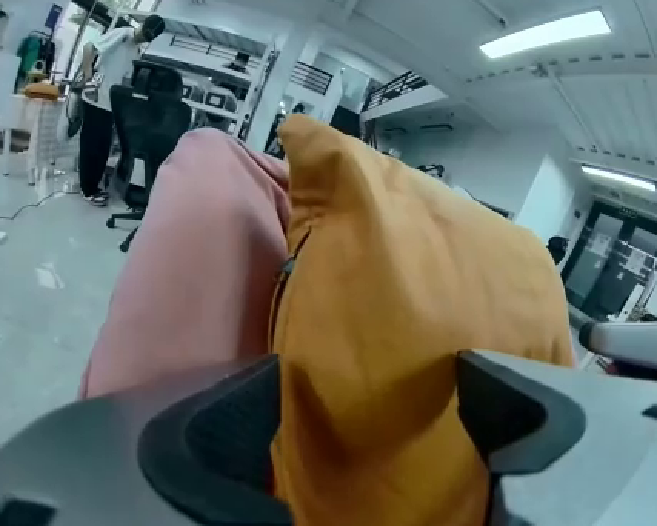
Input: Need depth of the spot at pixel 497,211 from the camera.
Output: About 302 cm.
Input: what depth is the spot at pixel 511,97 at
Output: About 213 cm.
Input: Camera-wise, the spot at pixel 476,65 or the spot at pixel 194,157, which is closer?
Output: The spot at pixel 194,157.
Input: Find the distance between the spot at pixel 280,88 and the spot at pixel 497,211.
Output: About 362 cm.
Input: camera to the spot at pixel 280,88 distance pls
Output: About 243 cm.
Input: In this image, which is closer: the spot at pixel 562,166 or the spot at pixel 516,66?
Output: The spot at pixel 516,66.
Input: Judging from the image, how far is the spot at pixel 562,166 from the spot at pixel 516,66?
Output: About 195 cm.
